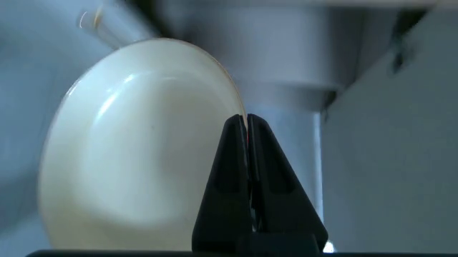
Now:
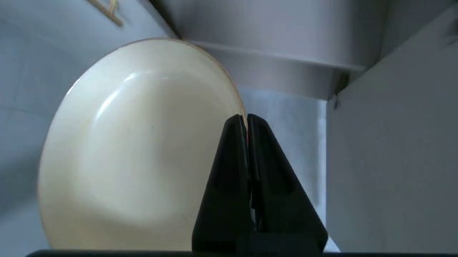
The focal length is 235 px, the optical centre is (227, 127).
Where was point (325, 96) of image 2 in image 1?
[318, 108]
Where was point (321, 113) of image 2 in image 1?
[315, 124]
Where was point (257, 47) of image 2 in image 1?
[252, 71]
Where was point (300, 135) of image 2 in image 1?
[297, 145]
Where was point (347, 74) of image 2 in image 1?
[334, 91]
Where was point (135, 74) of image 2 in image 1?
moved
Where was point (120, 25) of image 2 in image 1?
hidden
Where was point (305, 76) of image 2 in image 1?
[298, 91]
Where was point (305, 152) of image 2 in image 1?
[303, 160]
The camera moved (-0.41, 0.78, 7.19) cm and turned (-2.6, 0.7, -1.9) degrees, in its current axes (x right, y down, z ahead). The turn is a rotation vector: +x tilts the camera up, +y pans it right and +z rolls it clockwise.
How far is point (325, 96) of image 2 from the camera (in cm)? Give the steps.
Match in image 1: (318, 108)
Lens distortion: small
Corrected for the turn = (318, 108) rotated by (2.6, -0.7, 1.9) degrees = (316, 100)
Disparity in x = 316 − 325 = -9 px, too small to triangulate
Estimated depth ≈ 70.3 cm
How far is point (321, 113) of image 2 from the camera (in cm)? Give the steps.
Match in image 1: (315, 124)
Lens distortion: small
Corrected for the turn = (315, 124) rotated by (2.6, -0.7, 1.9) degrees = (312, 116)
Disparity in x = 312 − 321 = -9 px, too small to triangulate
Estimated depth ≈ 81.7 cm
